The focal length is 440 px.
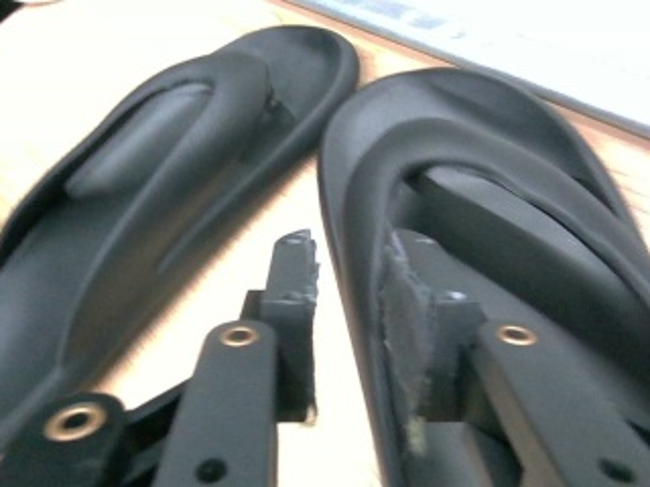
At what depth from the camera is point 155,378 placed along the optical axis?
0.204 metres

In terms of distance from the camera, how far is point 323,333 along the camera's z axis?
0.191m

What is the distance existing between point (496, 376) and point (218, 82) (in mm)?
174

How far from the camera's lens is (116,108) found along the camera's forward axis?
0.202 metres

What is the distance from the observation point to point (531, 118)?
200mm

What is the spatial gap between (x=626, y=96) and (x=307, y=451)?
7.99 inches

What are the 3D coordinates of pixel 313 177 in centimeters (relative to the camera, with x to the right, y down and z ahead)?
(-0.6, -3.4, 23.0)

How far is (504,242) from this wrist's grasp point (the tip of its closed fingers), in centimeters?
8.4

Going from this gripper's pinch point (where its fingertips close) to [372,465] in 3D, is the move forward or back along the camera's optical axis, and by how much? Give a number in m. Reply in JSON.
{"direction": "forward", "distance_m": 0.051}

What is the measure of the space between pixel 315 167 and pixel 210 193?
53mm

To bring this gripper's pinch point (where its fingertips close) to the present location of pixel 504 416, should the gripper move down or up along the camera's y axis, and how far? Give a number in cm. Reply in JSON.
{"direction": "down", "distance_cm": 1.7}

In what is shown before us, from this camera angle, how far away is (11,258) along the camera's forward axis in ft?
0.743

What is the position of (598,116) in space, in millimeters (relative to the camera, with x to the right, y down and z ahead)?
(122, -57, 198)

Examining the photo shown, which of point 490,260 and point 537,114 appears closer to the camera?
point 490,260

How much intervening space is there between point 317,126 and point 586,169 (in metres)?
0.121

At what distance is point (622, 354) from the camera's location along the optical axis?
13.1 centimetres

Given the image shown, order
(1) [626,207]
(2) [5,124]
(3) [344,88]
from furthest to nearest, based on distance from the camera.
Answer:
1. (2) [5,124]
2. (3) [344,88]
3. (1) [626,207]

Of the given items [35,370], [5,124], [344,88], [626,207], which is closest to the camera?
[626,207]

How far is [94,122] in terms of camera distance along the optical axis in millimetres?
306

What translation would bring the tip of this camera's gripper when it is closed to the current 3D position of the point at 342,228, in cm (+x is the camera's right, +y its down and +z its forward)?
(0.1, -1.3, 8.0)

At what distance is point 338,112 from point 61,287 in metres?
0.160

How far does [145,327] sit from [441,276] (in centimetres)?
17.9

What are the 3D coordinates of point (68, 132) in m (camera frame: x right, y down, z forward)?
(-0.184, -0.079, 0.310)

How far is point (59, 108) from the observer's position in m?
0.326

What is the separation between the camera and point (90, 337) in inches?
7.46

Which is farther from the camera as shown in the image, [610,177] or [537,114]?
[537,114]
